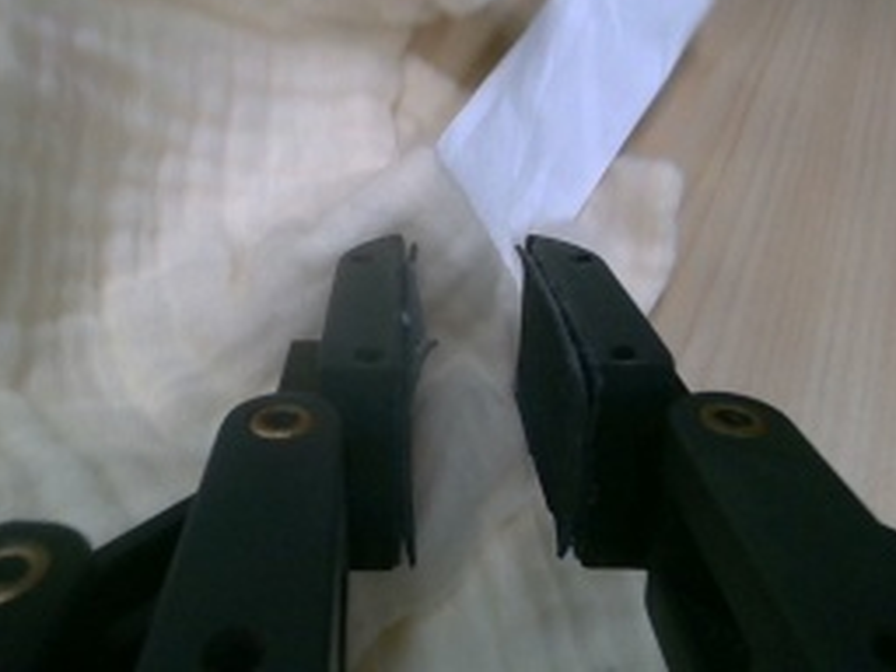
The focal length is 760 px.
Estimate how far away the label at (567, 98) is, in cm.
16.4
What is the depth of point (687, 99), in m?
0.165
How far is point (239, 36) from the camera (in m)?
0.148
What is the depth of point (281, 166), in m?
0.133
